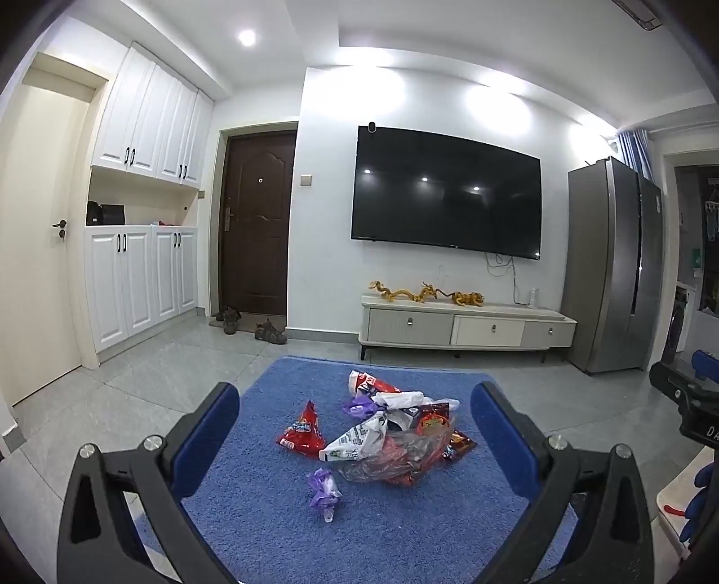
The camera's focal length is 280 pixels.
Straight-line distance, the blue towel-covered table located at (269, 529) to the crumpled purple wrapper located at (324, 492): 0.09 m.
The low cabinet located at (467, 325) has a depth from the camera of 1.80 m.
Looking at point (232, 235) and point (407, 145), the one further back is point (232, 235).
